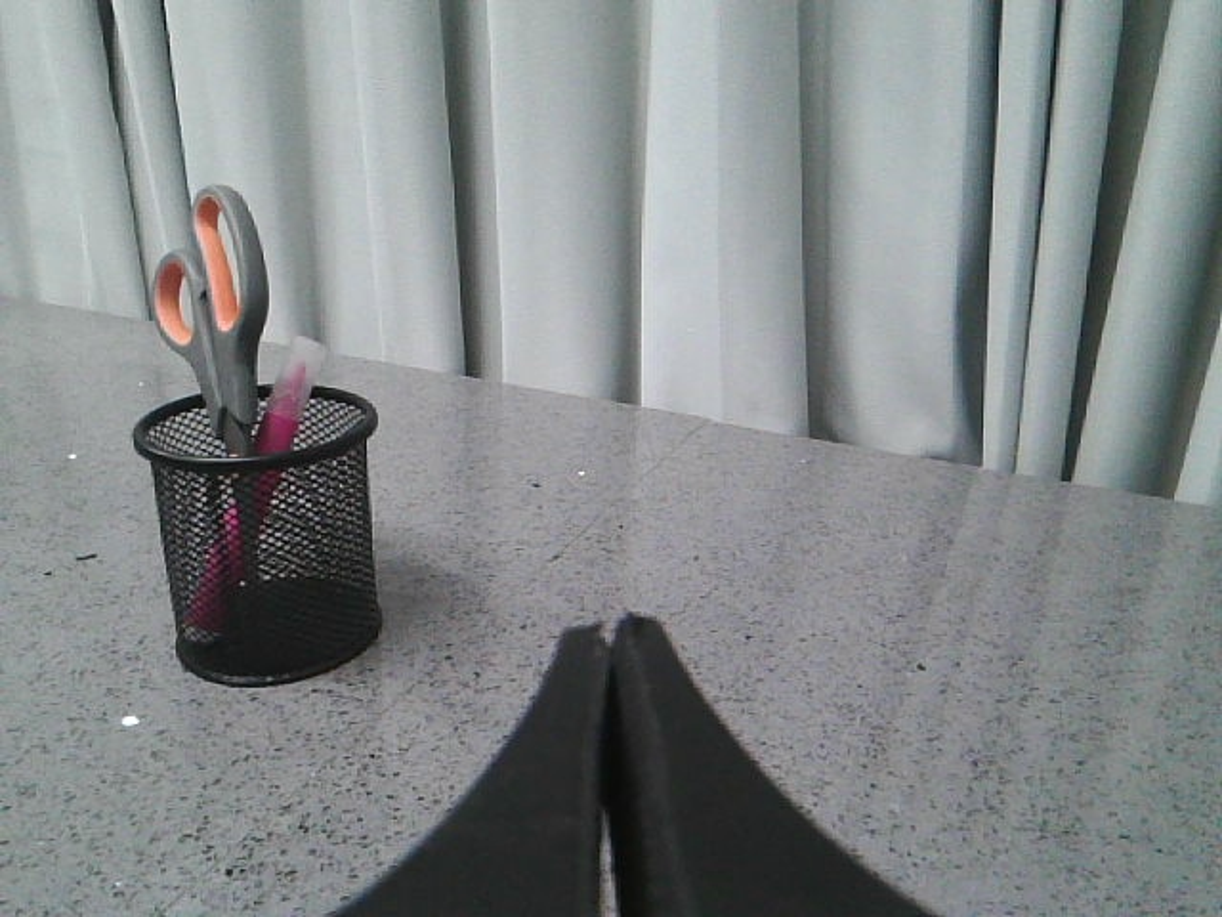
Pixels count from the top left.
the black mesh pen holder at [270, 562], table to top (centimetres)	9.6
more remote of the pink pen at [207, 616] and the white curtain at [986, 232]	white curtain
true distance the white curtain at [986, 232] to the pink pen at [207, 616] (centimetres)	51.1
